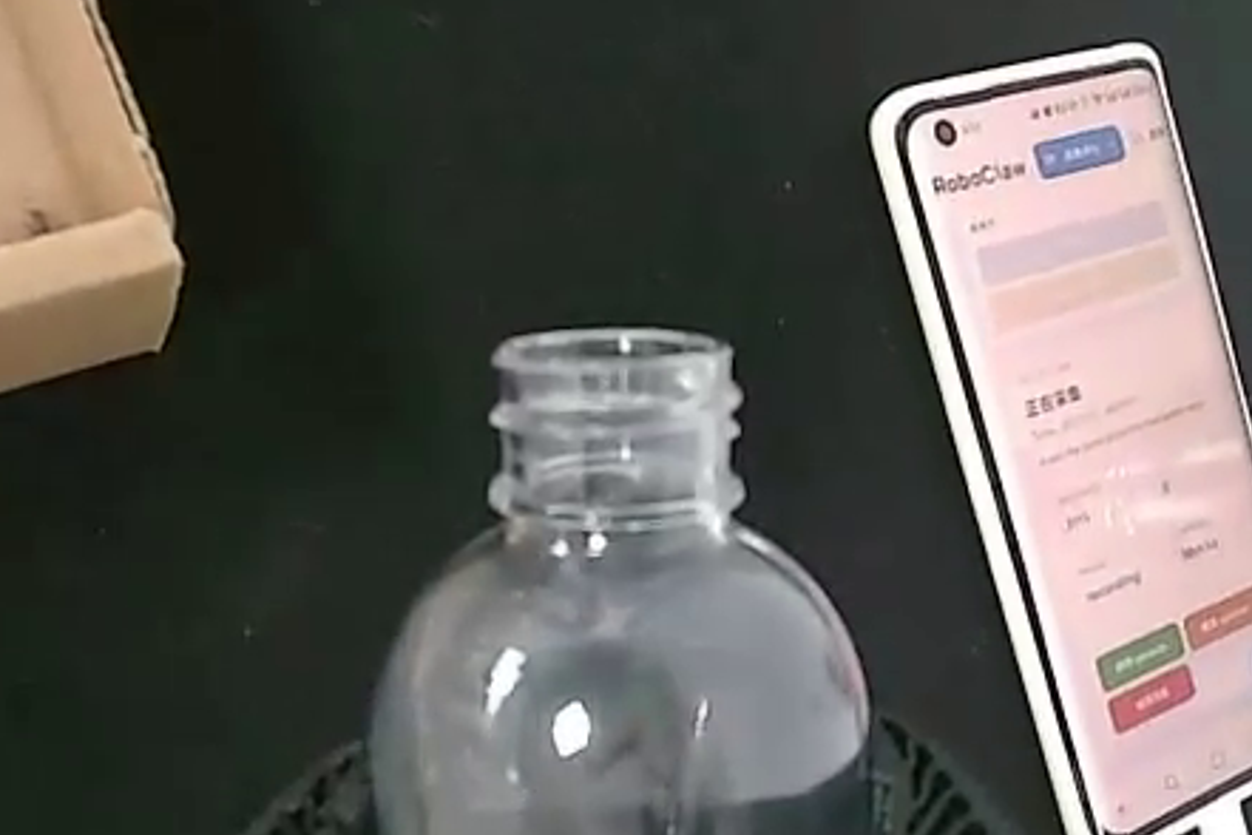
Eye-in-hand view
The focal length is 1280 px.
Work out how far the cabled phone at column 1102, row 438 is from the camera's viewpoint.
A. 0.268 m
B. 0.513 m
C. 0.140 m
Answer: A
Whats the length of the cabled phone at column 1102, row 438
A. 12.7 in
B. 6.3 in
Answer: B
